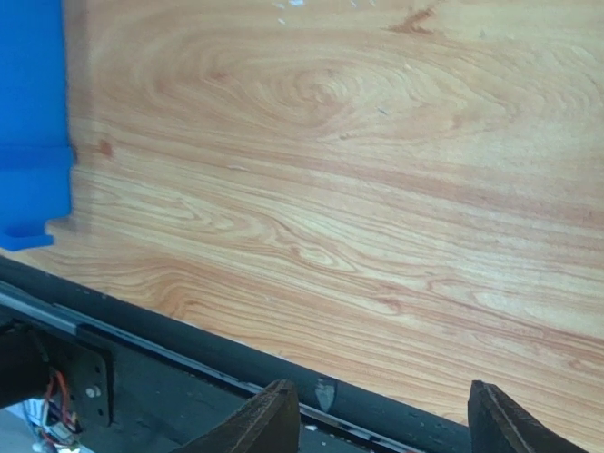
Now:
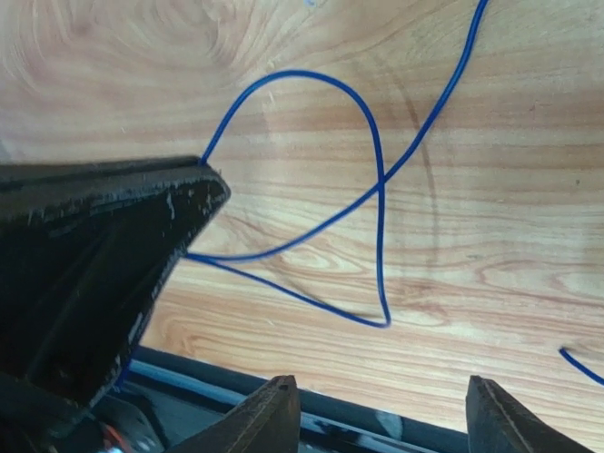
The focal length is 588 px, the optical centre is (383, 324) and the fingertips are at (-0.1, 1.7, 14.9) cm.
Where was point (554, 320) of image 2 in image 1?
[464, 320]
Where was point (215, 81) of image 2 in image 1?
[302, 133]
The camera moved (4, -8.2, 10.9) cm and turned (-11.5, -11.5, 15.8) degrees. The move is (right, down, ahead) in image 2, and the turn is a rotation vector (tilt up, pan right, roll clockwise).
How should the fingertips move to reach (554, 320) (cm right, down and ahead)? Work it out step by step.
Same point in image 1: (464, 320)
Lens distortion: small
Without the rotation = (464, 320) rotated by (11.5, 11.5, -15.8) degrees = (571, 157)
Disparity in y = 157 − 320 = -163 px
Pixels from centre = 157 − 324 = -167 px
Depth = (focal length × move down − pixels from centre × move ahead) ÷ disparity = (588 × (-8.2) − (-167) × 10.9) ÷ (-163) = (-4821.6 − (-1820.3)) ÷ (-163) = -3001.3 ÷ (-163) = 18.4 cm
Right of the camera = (x − centre x) × depth ÷ focal length = (554 − 383) × 18.4 ÷ 588 = 5.4 cm
Down from the camera = (y − centre y) × depth ÷ focal length = (320 − 324) × 18.4 ÷ 588 = -0.1 cm
From the fingertips = (right, down, depth) − fingertips = (5.4, -0.1, 18.4) − (-0.1, 1.7, 14.9) = (5.5, -1.8, 3.5) cm
Is that point where the fingertips would close? no
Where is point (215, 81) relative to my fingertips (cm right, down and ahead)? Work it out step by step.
Same point in image 1: (302, 133)
Lens distortion: small
Without the rotation = (302, 133) rotated by (11.5, 11.5, -15.8) degrees = (348, 13)
Disparity in x = 348 − 215 = 133 px
Pixels from centre = 348 − 383 = -35 px
Depth = (focal length × move right − pixels from centre × move ahead) ÷ disparity = (588 × 4 − (-35) × 10.9) ÷ 133 = (2352 − (-381.5)) ÷ 133 = 2733.5 ÷ 133 = 20.6 cm
Right of the camera = (x − centre x) × depth ÷ focal length = (215 − 383) × 20.6 ÷ 588 = -5.9 cm
Down from the camera = (y − centre y) × depth ÷ focal length = (81 − 324) × 20.6 ÷ 588 = -8.5 cm
From the fingertips = (right, down, depth) − fingertips = (-5.9, -8.5, 20.6) − (-0.1, 1.7, 14.9) = (-5.8, -10.2, 5.7) cm
Is that point where the fingertips would close? no
